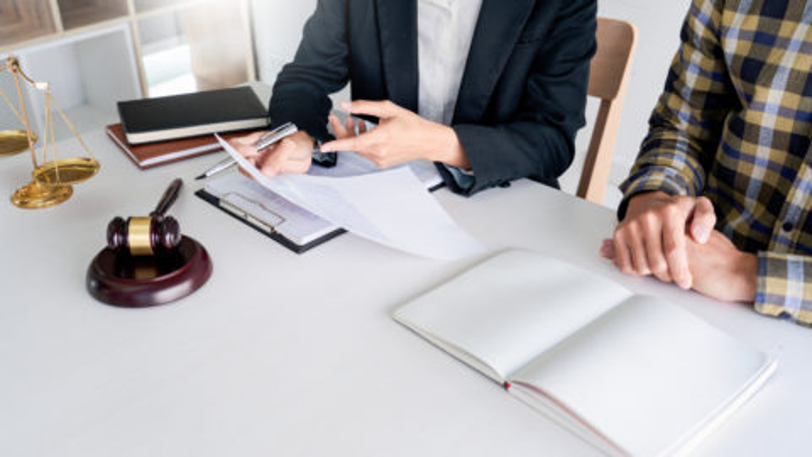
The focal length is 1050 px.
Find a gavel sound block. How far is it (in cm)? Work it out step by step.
Location: (148, 259)
Edges: (88, 290), (193, 239)
Size in pixels = sqrt((193 - 88)**2 + (290 - 239)**2) = 117 px
Physical size ~ 11.3 cm
Depth = focal length * physical size / size in pixels = 1050 * 11.3 / 117 = 101.4 cm
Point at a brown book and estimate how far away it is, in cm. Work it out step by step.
Location: (164, 148)
Edges: (107, 134), (244, 134)
Size in pixels = 244 - 107 = 137 px
Physical size ~ 16.4 cm
Depth = focal length * physical size / size in pixels = 1050 * 16.4 / 137 = 125.7 cm
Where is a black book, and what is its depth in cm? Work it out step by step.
Location: (192, 114)
Edges: (122, 122), (264, 107)
Size in pixels = sqrt((264 - 122)**2 + (122 - 107)**2) = 143 px
Physical size ~ 18.0 cm
Depth = focal length * physical size / size in pixels = 1050 * 18.0 / 143 = 132.2 cm
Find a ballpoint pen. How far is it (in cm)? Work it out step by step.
Location: (259, 146)
Edges: (195, 178), (295, 126)
Size in pixels = sqrt((295 - 195)**2 + (178 - 126)**2) = 113 px
Physical size ~ 12.9 cm
Depth = focal length * physical size / size in pixels = 1050 * 12.9 / 113 = 119.9 cm
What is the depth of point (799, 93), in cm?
113.6
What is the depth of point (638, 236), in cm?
106.7
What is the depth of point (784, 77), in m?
1.14
